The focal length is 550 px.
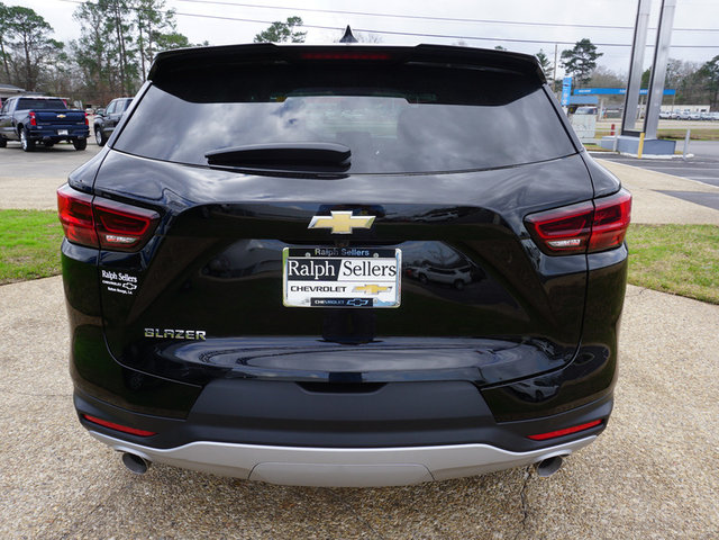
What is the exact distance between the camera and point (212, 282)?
1707 millimetres

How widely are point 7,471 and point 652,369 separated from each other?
378 centimetres

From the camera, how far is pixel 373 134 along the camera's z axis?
1.82 metres

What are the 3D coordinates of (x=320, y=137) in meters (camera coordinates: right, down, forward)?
(-0.13, -0.44, 1.81)

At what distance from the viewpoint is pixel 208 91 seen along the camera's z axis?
1953 millimetres

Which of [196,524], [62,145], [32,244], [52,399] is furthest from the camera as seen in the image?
[62,145]

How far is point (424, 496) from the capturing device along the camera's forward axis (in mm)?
2367

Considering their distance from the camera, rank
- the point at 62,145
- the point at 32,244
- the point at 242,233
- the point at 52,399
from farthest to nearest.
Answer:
the point at 62,145 > the point at 32,244 > the point at 52,399 > the point at 242,233

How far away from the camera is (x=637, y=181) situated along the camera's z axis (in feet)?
49.2

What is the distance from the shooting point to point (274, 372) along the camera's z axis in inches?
66.1

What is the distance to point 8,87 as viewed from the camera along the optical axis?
67125 mm

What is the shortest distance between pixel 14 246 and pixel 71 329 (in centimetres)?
568

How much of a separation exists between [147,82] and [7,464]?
6.18 ft

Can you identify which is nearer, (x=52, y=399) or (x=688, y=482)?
(x=688, y=482)

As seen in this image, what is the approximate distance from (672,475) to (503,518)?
92cm

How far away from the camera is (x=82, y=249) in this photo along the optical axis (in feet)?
5.98

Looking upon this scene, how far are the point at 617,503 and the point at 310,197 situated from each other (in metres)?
1.87

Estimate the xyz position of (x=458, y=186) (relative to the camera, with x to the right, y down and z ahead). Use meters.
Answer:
(0.31, -0.26, 1.68)

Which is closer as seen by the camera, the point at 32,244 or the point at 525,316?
the point at 525,316

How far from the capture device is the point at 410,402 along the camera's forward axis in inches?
65.9

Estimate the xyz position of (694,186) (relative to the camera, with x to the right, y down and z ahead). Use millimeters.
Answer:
(8830, -2204, 14367)

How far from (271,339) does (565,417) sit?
1.01 m
